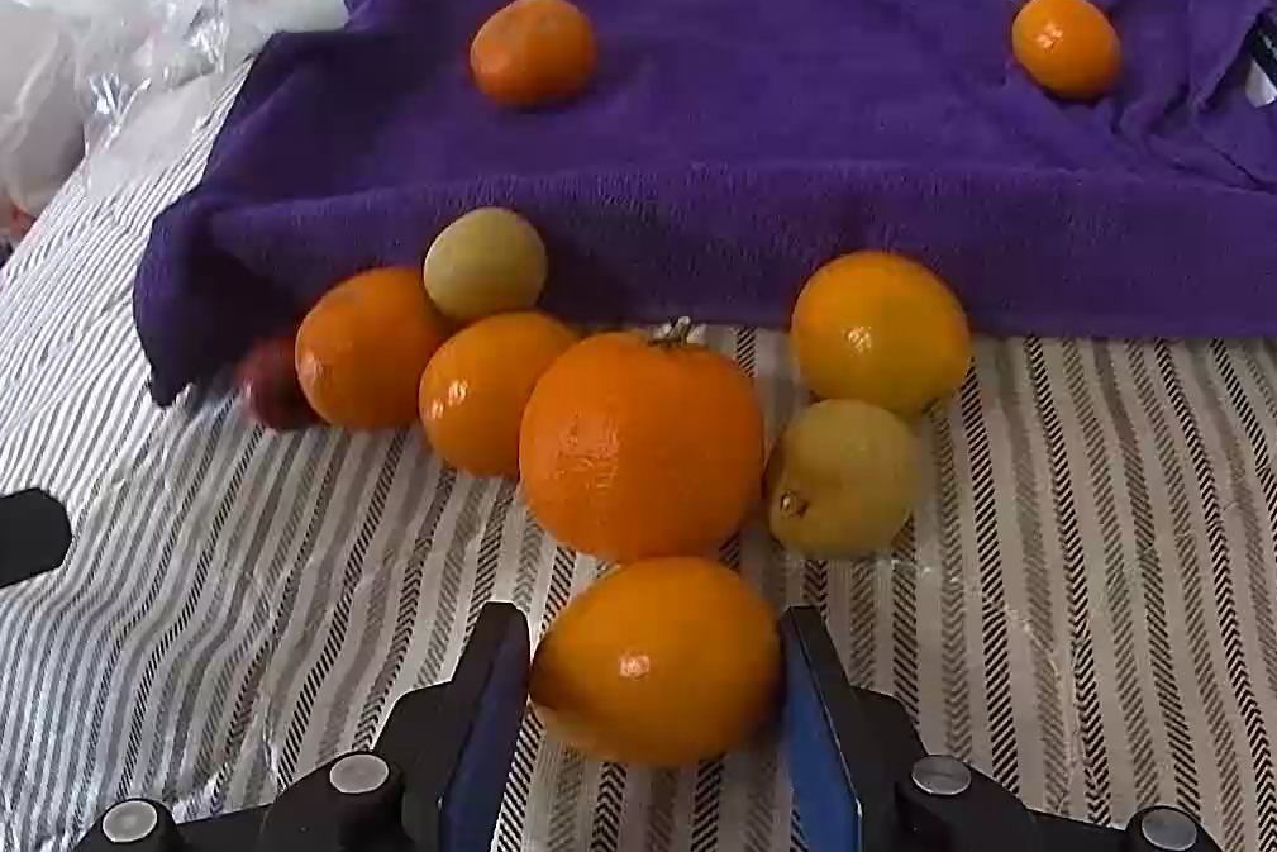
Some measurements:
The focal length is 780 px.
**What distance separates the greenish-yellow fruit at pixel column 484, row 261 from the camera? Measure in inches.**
It's 6.0 in away.

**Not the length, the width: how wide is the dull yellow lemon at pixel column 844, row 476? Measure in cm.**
2.6 cm wide.

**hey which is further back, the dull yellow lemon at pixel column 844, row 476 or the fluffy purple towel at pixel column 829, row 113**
I'd go with the fluffy purple towel.

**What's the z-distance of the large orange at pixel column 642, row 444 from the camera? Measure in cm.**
Somewhere near 12.0 cm.

